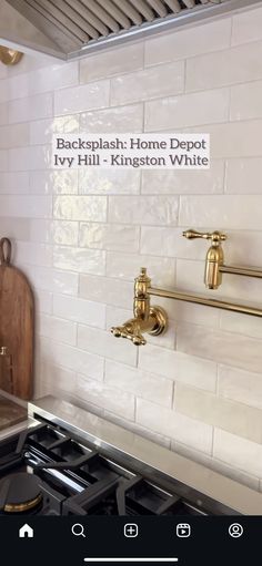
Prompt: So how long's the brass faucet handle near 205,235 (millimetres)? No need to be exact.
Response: 81

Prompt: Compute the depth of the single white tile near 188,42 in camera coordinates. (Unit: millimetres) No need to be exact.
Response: 1189

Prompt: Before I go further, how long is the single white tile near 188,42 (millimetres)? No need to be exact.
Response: 171

